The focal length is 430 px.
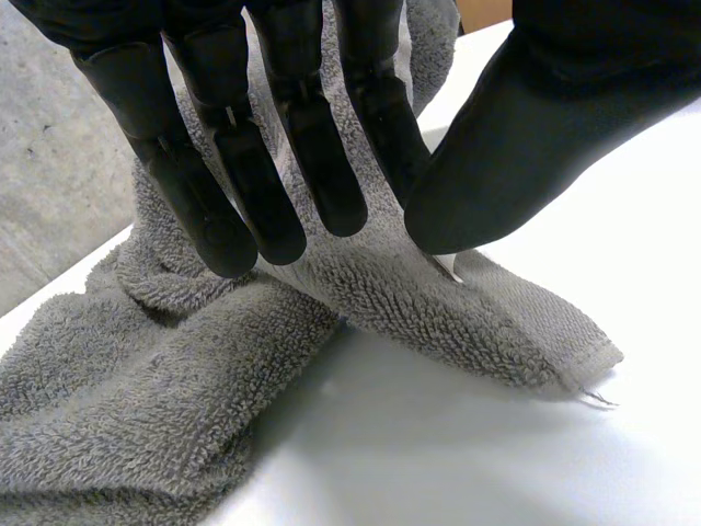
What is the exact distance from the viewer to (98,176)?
631 mm

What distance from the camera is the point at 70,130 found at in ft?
1.974

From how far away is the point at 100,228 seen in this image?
0.637 metres

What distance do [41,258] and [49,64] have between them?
26.5 centimetres

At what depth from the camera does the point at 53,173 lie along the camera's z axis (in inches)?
23.29

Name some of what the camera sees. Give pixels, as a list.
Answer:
- towel (165, 416)

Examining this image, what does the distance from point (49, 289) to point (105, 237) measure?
0.112m

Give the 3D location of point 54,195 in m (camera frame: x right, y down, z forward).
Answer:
(-0.415, -0.099, 0.595)

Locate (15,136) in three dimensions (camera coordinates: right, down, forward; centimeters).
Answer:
(-44.2, -17.2, 56.1)

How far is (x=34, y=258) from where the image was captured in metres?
0.585

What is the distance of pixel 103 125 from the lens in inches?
24.81

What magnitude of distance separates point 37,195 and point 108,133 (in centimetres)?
13.3

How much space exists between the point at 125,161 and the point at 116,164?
0.014 m

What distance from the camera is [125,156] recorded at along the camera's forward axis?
0.655 metres

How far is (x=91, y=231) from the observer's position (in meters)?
0.629
